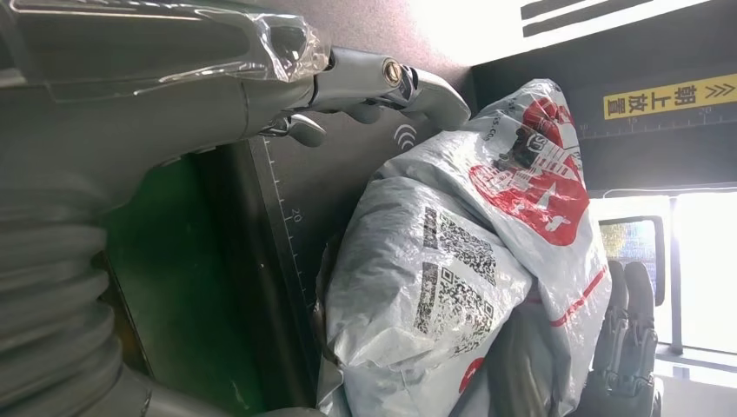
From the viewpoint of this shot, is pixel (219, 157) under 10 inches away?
yes
